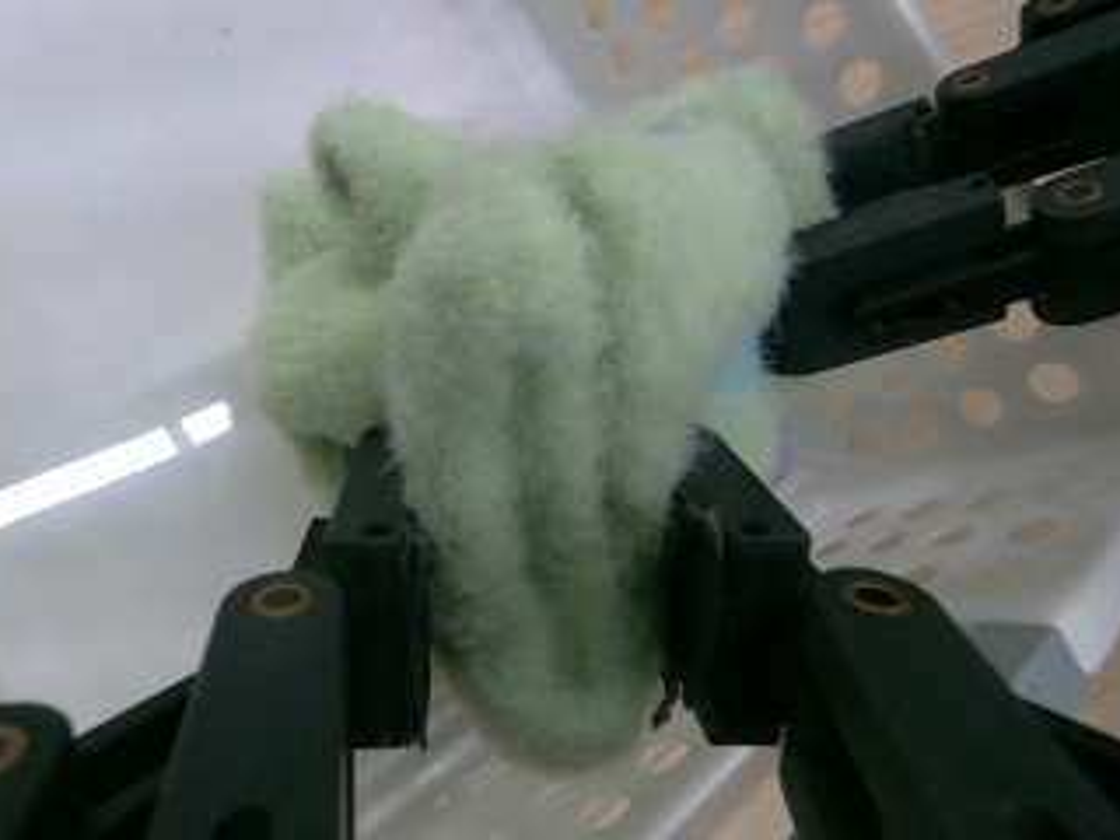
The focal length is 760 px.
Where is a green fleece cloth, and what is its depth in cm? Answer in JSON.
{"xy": [523, 295], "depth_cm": 6.7}
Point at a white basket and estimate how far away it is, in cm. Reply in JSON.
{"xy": [8, 152], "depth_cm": 16.1}
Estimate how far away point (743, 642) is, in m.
0.068
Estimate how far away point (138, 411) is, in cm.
15.7
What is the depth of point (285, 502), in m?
0.163
